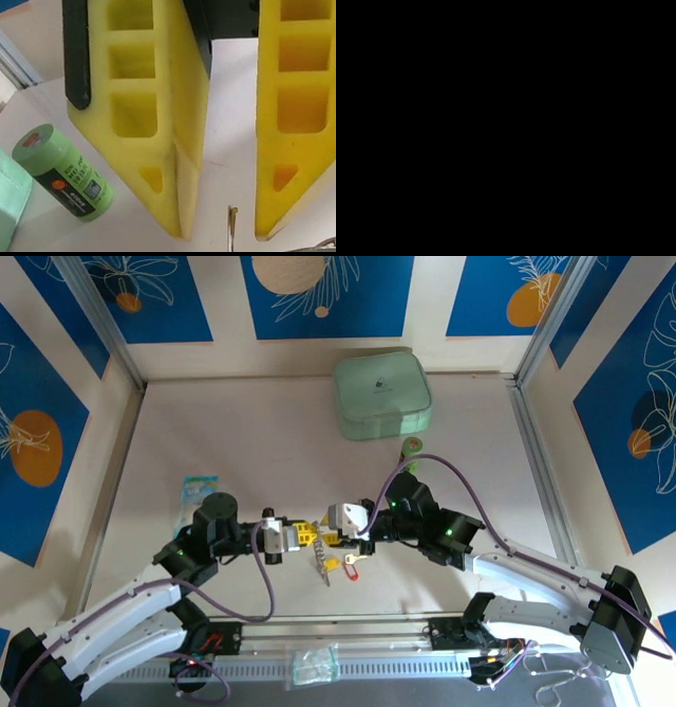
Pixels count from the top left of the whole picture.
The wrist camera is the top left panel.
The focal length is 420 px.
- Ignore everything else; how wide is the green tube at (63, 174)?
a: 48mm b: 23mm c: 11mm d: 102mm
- a
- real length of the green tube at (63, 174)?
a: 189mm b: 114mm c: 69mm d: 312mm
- b
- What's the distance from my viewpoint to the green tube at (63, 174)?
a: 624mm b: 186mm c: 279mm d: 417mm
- d
